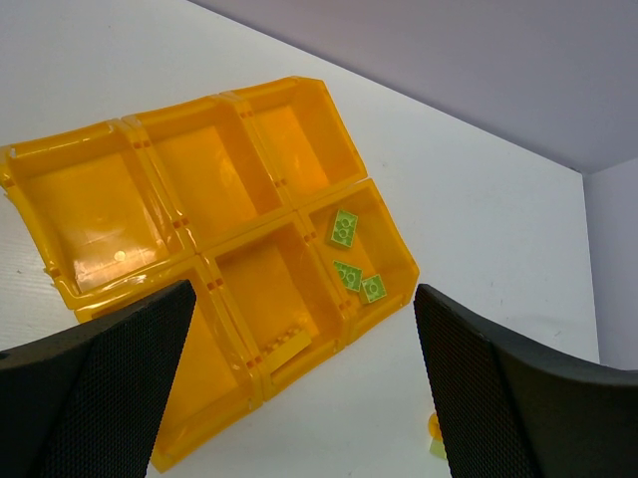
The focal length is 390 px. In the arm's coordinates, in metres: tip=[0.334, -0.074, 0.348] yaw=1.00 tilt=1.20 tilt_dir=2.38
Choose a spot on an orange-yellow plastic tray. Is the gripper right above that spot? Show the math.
Orange-yellow plastic tray: pixel (60, 150)
Going straight down, the gripper lands at: (186, 329)
Gap right in the image: about -0.147 m
Gap up in the image: about 0.173 m
Image right, in the arm's axes = (cos(yaw), sin(yaw)) = (cos(1.00), sin(1.00)) = (0.540, 0.841)
Image up, in the arm's axes = (-sin(yaw), cos(yaw)) = (-0.841, 0.540)
Move = gap right * image right + gap up * image up = -0.147 * (0.540, 0.841) + 0.173 * (-0.841, 0.540) = (-0.225, -0.030) m
Goal = tip + move = (0.334, -0.074) + (-0.225, -0.030) = (0.109, -0.104) m
Length of the move = sqrt((-0.225)^2 + (-0.030)^2) = 0.227 m
Lined up (within 0.02 m)? 0.227 >= 0.02, so no
